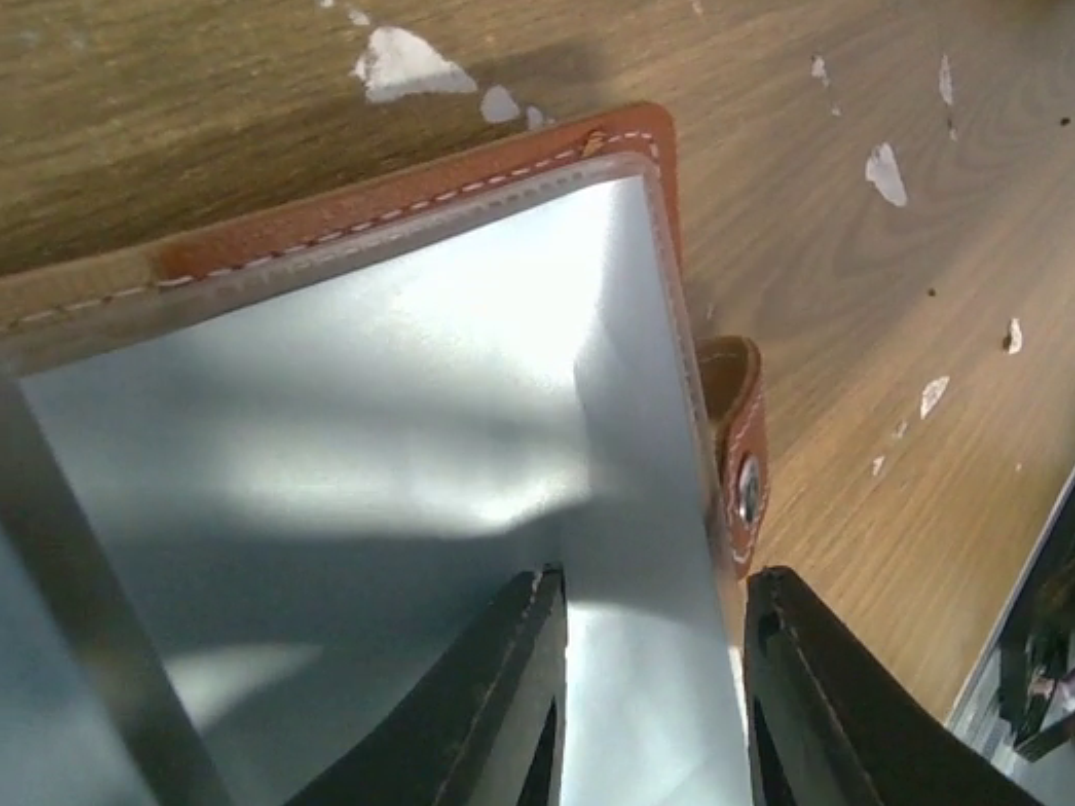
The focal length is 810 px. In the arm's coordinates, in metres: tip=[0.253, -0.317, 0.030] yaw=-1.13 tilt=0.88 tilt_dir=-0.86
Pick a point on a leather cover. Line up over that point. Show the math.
Leather cover: at (56, 311)
Spot straight below the gripper: (562, 573)
Offset right in the image: about -0.048 m
Offset up in the image: about 0.043 m
Image right, in the arm's axes = (cos(yaw), sin(yaw)) = (cos(-1.13), sin(-1.13)) = (0.427, -0.904)
Image up, in the arm's axes = (-sin(yaw), cos(yaw)) = (0.904, 0.427)
Move = offset right * image right + offset up * image up = -0.048 * (0.427, -0.904) + 0.043 * (0.904, 0.427) = (0.018, 0.062) m
Target = tip + move = (0.253, -0.317) + (0.018, 0.062) = (0.271, -0.255) m
Distance to move = sqrt(0.018^2 + 0.062^2) = 0.065 m
Lined up already (within 0.02 m)? 0.065 >= 0.02, so no
